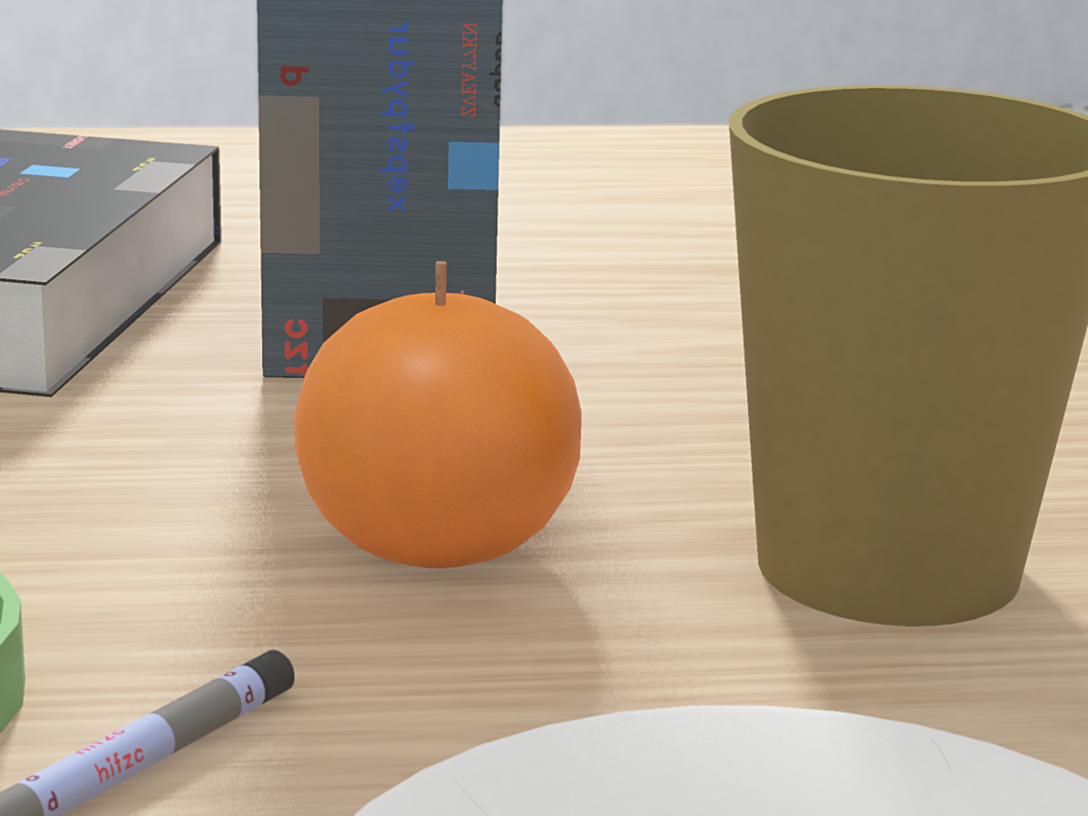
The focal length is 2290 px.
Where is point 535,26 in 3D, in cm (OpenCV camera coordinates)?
(-1.4, -63.4, 381.1)

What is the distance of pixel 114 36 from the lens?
11.020ft

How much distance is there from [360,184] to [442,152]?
0.97 inches

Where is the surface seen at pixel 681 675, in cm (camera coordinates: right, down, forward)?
(3.0, 5.8, 50.0)

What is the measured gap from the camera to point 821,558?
0.525 meters

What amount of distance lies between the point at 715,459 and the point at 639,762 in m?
0.193

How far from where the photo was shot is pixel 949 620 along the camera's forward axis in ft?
1.727

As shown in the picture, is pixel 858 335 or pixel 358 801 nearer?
pixel 358 801

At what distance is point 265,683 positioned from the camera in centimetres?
47.7

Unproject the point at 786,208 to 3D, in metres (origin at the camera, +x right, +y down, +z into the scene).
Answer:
(0.052, -0.043, 0.494)

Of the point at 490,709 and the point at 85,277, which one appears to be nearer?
the point at 490,709

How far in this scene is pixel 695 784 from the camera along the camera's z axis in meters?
0.431

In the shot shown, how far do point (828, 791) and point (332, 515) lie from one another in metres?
0.151

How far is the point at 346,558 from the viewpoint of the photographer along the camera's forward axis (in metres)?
0.551

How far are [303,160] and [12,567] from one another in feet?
0.515

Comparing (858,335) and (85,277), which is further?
(85,277)

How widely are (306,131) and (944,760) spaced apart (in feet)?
0.941

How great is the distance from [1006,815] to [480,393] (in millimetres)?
157

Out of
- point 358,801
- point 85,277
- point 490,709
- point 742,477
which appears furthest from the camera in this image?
point 85,277

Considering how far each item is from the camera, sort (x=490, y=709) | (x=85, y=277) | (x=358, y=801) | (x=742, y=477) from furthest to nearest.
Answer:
1. (x=85, y=277)
2. (x=742, y=477)
3. (x=490, y=709)
4. (x=358, y=801)

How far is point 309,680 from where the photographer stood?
1.616 feet

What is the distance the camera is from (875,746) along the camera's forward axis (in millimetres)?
437

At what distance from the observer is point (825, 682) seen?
49.9 cm
